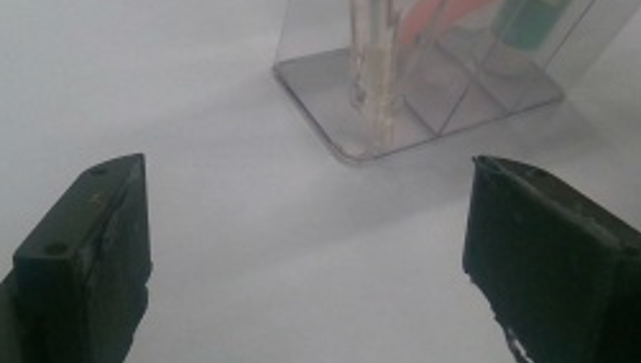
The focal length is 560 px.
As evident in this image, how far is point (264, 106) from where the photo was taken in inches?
8.31

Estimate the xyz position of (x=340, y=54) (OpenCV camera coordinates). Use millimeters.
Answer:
(6, -44, 198)

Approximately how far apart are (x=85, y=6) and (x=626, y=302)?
219 mm

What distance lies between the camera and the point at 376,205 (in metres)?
0.20

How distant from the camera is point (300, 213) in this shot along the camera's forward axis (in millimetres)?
183

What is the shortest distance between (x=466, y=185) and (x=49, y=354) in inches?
6.73

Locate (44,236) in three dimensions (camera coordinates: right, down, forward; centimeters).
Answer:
(-3.7, 0.7, 6.9)

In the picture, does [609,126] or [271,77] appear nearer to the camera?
[271,77]

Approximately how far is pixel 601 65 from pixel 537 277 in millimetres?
243

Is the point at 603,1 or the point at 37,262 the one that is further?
the point at 603,1

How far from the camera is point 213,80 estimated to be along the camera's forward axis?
8.37 inches

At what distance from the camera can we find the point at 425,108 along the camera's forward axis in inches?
7.87

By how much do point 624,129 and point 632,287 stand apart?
0.21m

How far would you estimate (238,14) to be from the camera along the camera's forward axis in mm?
244

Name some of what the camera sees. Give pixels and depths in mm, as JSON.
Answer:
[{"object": "holder", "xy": [348, 123], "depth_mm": 204}]

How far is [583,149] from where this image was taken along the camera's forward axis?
24.5 cm

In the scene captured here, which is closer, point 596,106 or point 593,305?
point 593,305

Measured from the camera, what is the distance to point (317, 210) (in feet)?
0.61
